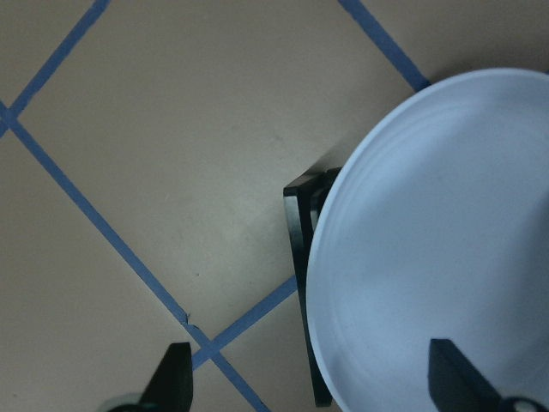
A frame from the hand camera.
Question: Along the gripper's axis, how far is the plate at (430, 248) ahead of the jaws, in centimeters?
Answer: around 7.1cm

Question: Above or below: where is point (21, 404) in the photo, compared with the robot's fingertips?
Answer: below

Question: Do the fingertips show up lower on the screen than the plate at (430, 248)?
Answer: yes

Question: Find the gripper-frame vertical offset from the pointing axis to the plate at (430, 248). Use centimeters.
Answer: 2.6cm up

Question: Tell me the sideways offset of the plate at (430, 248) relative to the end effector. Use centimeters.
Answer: 7.5cm right

